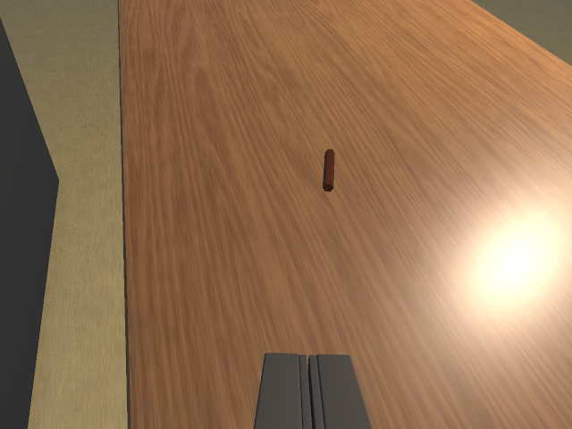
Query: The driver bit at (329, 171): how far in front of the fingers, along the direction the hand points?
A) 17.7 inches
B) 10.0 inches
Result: B
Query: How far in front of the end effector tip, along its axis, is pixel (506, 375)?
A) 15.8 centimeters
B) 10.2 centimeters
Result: B
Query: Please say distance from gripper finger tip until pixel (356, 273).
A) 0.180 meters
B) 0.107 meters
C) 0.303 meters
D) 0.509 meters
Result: A
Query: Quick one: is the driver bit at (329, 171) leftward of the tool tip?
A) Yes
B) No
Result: B
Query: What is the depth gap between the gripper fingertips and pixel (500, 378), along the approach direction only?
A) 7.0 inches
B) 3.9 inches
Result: B
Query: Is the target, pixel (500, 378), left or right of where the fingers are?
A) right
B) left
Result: A
